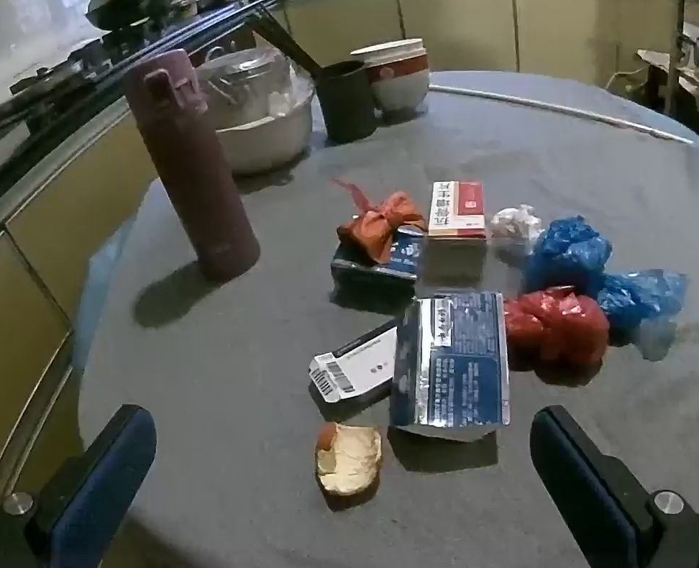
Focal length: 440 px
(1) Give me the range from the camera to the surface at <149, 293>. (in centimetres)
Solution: 43.4 cm.
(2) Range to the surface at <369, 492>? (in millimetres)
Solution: 251 mm.
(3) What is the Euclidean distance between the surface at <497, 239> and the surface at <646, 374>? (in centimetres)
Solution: 17.4 cm.
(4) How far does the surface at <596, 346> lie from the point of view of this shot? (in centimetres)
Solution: 26.6 cm.
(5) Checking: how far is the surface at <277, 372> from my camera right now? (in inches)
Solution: 13.1 in.
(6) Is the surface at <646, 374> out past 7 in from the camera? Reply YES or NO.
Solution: YES.
